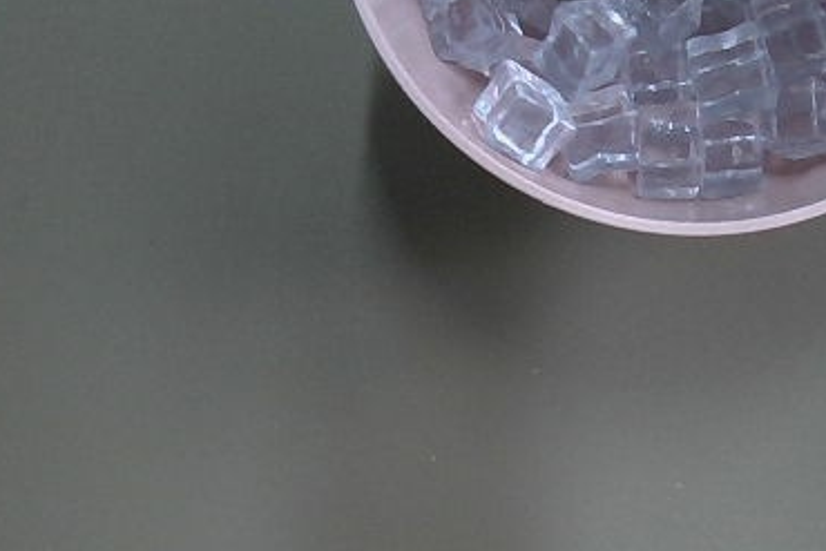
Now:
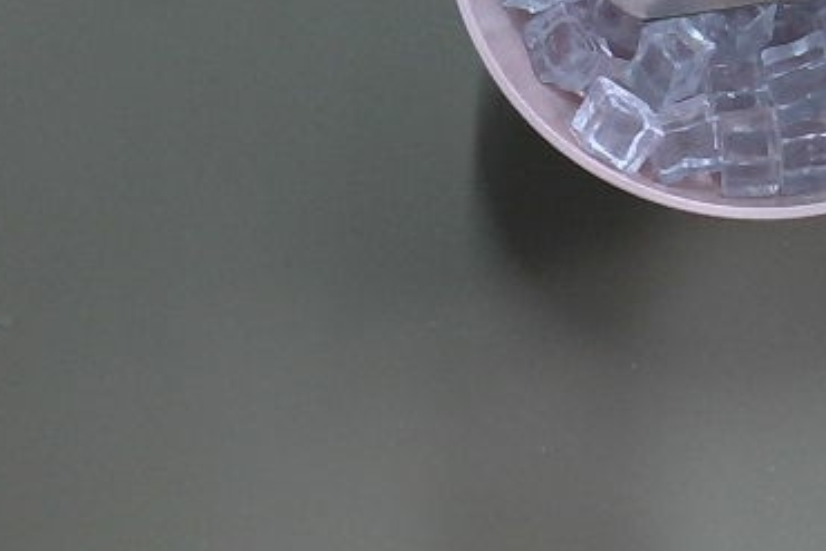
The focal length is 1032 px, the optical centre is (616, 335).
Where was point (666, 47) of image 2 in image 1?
[580, 31]
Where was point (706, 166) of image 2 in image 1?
[622, 162]
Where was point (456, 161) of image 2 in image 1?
[345, 138]
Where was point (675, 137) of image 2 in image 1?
[587, 131]
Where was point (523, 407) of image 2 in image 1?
[412, 413]
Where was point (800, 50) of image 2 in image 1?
[728, 43]
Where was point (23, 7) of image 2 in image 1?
out of view
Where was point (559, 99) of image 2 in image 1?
[460, 80]
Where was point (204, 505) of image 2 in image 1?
[48, 510]
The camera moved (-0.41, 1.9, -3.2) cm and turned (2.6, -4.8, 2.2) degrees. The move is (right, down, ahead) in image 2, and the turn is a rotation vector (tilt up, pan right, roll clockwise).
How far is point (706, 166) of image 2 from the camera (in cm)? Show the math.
Same point in image 1: (622, 162)
Lens distortion: small
Without the rotation = (622, 162) rotated by (-2.6, 4.8, -2.2) degrees = (703, 208)
Shift in y = 208 - 166 = 42 px
Pixels from centre = 208 - 335 = -127 px
Depth = (focal length * move down - pixels from centre * move ahead) / shift = (1032 * 1.9 - (-127) * (-3.2)) / 42 = (1960.8 - 406.4) / 42 = 1554.4 / 42 = 37.0 cm
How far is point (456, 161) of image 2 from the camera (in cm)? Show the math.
Same point in image 1: (345, 138)
Lens distortion: small
Without the rotation = (345, 138) rotated by (-2.6, 4.8, -2.2) degrees = (431, 198)
Shift in y = 198 - 161 = 37 px
Pixels from centre = 198 - 335 = -137 px
Depth = (focal length * move down - pixels from centre * move ahead) / shift = (1032 * 1.9 - (-137) * (-3.2)) / 37 = (1960.8 - 438.4) / 37 = 1522.4 / 37 = 41.1 cm
